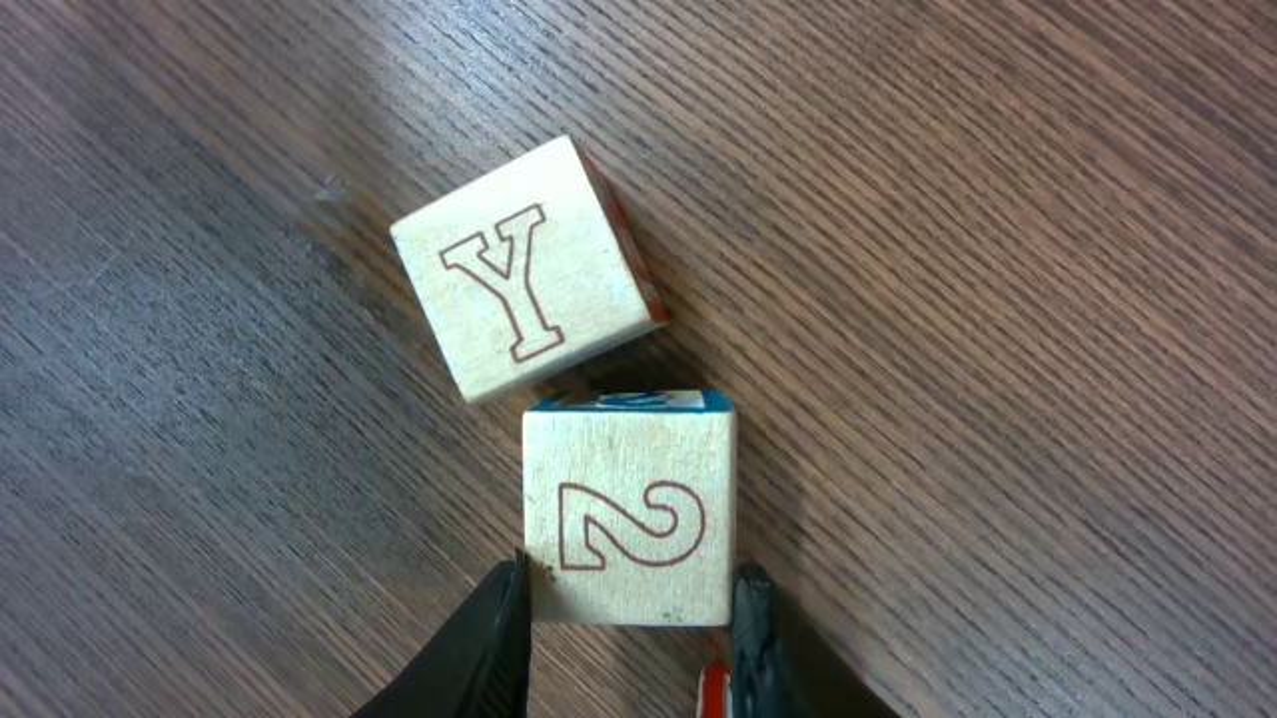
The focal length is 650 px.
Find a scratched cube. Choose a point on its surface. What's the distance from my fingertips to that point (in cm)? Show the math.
Where the fingertips would meet: pixel (631, 595), depth ≈ 9.5 cm
Scratched cube: pixel (529, 278), depth ≈ 9.1 cm
Ahead = object depth - fingertip depth = 9.1 - 9.5 = -0.4 cm
Right of the fingertips ≈ -1.4 cm
Down from the fingertips ≈ -4.6 cm
Total distance = √(ahead² + right² + down²) = √((-0.4)² + (-1.4)² + (-4.6)²) = 4.8 cm
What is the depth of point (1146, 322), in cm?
10.7
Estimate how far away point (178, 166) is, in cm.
13.2
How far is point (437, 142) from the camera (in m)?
0.12
